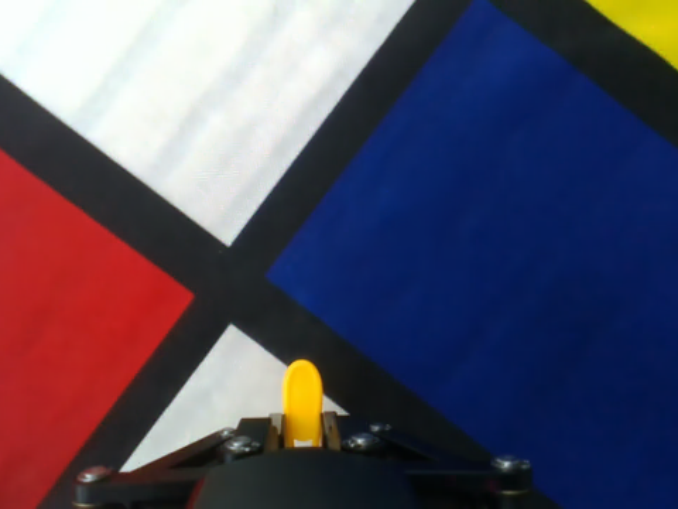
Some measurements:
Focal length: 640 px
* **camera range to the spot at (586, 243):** 289 mm
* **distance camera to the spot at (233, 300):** 288 mm
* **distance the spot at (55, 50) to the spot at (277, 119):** 104 mm
